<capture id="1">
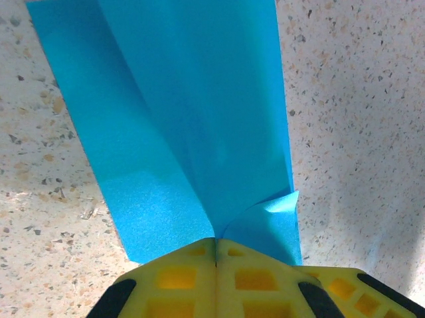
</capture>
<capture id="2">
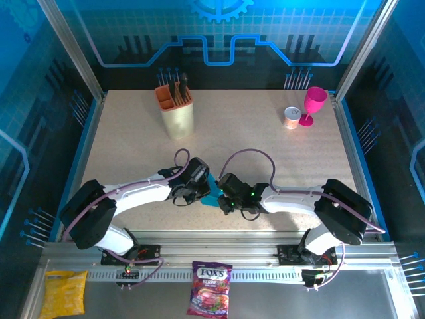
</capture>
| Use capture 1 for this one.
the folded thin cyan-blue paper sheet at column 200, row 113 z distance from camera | 11 centimeters |
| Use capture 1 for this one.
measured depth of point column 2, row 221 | 10 centimeters |
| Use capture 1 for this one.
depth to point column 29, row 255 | 10 centimeters |
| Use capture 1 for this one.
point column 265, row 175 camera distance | 14 centimeters |
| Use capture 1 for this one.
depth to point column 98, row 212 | 11 centimeters |
